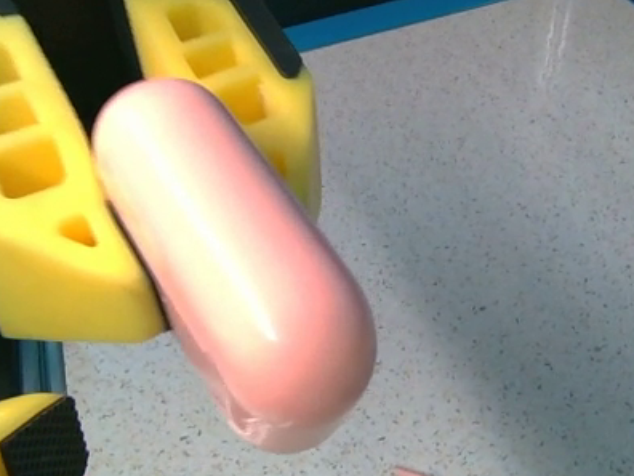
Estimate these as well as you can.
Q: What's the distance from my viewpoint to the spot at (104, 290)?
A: ~102 mm
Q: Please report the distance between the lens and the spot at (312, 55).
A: ~712 mm
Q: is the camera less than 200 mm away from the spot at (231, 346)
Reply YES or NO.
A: YES
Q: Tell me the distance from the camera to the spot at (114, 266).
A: ~100 mm
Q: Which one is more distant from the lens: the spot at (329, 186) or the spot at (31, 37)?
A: The spot at (329, 186)
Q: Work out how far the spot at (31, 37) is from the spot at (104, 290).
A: ~51 mm
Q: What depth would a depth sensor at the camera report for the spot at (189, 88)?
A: ~100 mm
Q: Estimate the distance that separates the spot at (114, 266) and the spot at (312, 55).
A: ~650 mm
